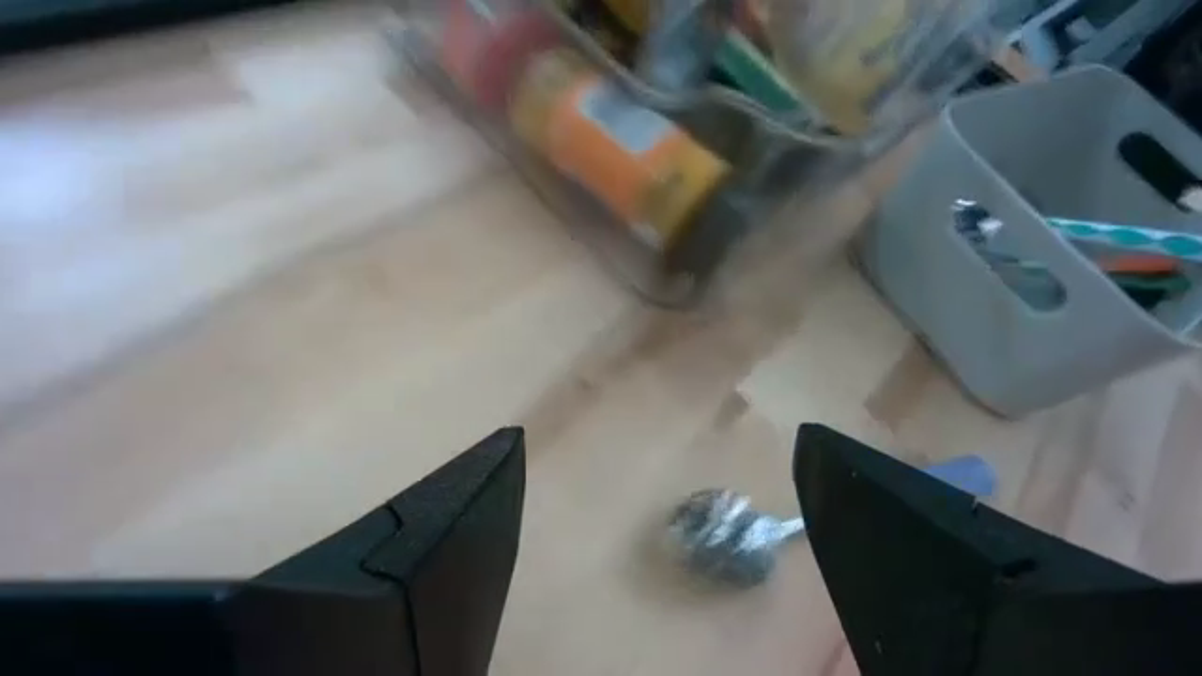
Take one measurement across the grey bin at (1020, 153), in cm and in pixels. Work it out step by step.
Actual size ≈ 14.6 cm
Edge pixels: (988, 91), (1099, 386)
Size in pixels = √((1099 - 988)² + (386 - 91)²) = 315 px
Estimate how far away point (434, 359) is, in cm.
21.9
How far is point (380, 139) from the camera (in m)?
0.264
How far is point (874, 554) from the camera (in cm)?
8.1
